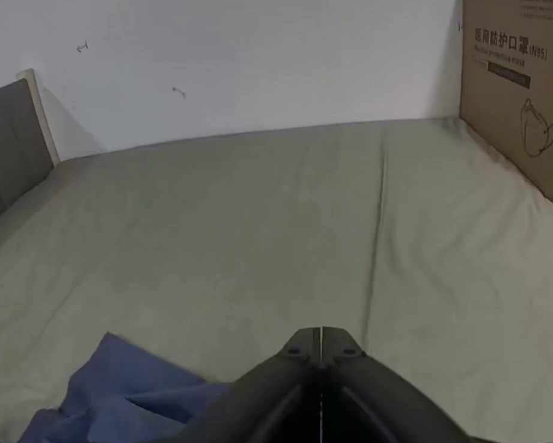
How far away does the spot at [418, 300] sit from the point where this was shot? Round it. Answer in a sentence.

In camera coordinates, the spot at [418, 300] has a depth of 0.41 meters.

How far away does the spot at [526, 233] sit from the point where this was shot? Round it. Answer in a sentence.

In camera coordinates, the spot at [526, 233] has a depth of 0.47 meters.

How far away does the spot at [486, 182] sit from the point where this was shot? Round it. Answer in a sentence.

In camera coordinates, the spot at [486, 182] has a depth of 0.62 meters.

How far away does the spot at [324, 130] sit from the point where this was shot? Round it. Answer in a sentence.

In camera coordinates, the spot at [324, 130] has a depth of 1.00 meters.

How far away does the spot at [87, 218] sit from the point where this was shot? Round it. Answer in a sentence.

In camera coordinates, the spot at [87, 218] has a depth of 0.74 meters.

